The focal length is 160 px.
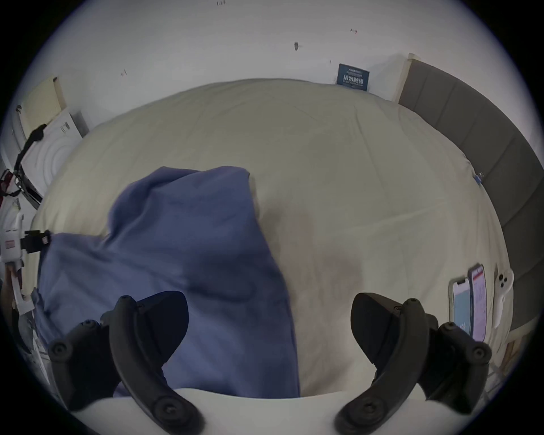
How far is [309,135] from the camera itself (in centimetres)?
21.7

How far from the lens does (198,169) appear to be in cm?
17.7

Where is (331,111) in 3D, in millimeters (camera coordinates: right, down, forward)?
(126, -230, 283)

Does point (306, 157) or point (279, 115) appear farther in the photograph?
point (279, 115)

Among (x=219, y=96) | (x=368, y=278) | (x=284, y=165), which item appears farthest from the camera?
(x=219, y=96)

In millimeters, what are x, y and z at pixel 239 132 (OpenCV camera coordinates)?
(-51, -132, 223)

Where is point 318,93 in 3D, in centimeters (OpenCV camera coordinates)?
(13.7, -36.8, 37.3)

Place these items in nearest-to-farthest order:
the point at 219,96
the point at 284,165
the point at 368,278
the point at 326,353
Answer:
the point at 326,353, the point at 368,278, the point at 284,165, the point at 219,96

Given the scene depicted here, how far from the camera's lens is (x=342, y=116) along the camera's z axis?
0.27 m

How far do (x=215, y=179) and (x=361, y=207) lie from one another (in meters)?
0.15

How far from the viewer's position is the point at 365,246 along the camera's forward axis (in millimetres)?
127

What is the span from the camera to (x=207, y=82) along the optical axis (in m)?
0.56

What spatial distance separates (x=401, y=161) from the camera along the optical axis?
19.5cm

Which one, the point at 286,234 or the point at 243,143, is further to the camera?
the point at 243,143

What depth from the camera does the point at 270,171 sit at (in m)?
0.17

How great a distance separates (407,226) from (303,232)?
0.401 ft

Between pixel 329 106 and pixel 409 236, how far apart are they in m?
0.32

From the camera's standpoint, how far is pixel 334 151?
7.72 inches

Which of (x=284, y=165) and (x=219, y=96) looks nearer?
(x=284, y=165)

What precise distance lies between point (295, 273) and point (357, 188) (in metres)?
0.12

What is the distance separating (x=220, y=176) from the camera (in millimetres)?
163

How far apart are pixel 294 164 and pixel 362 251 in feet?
0.39
